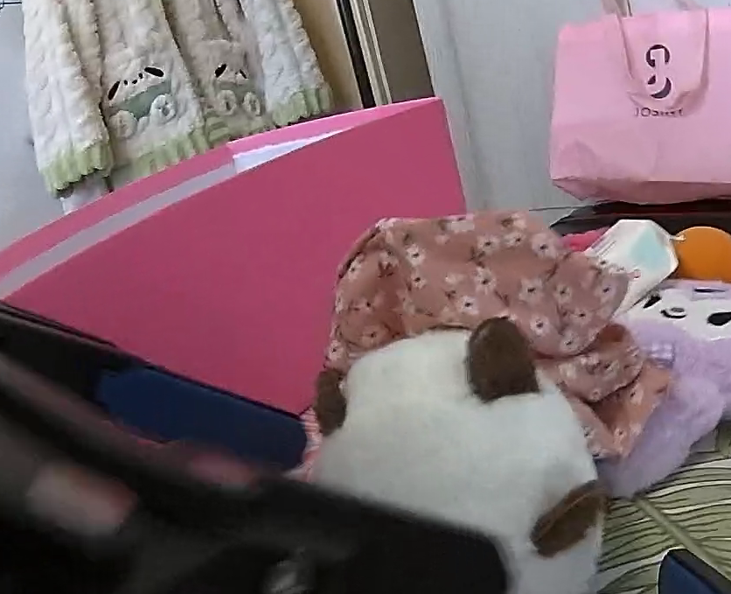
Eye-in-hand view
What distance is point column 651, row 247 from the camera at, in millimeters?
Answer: 222
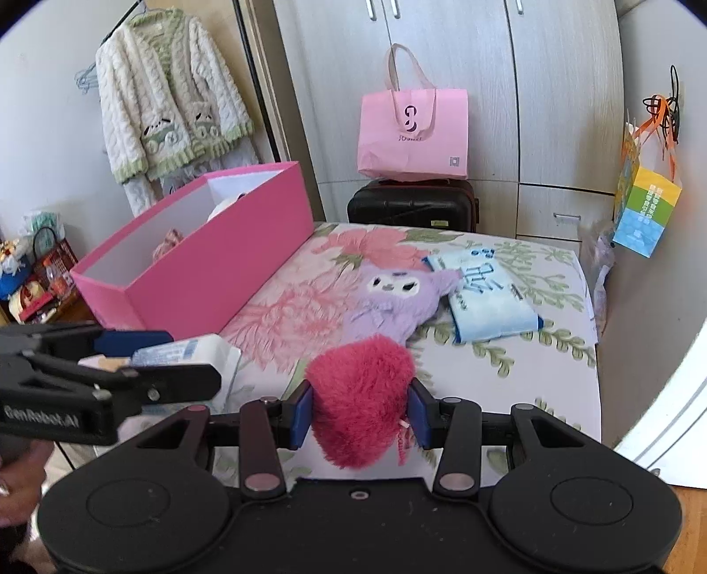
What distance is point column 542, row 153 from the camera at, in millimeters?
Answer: 785
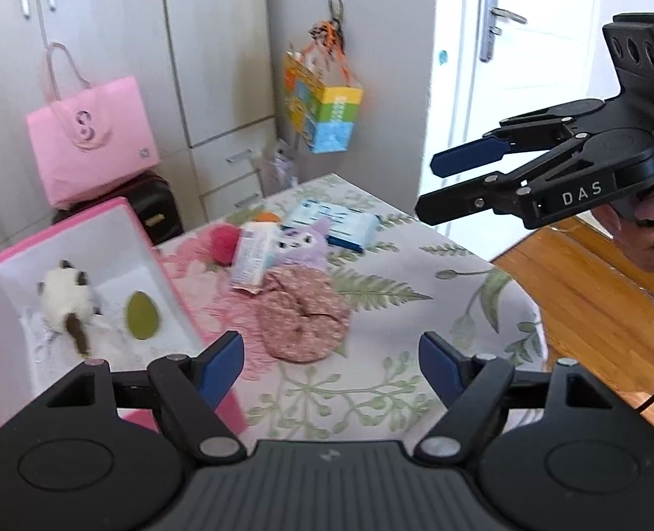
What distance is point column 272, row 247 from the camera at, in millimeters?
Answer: 436
